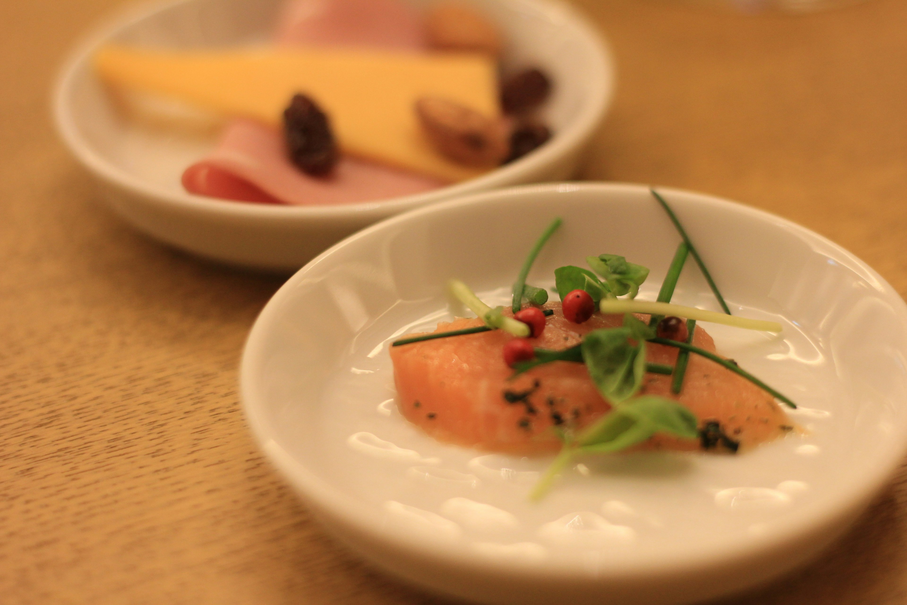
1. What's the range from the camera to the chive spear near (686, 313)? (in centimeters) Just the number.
15.6
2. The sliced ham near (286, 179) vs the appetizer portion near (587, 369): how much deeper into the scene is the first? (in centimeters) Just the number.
5.7
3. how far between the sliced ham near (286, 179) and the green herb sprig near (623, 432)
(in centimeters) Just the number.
9.6
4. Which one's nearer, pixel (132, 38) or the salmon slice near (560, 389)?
salmon slice near (560, 389)
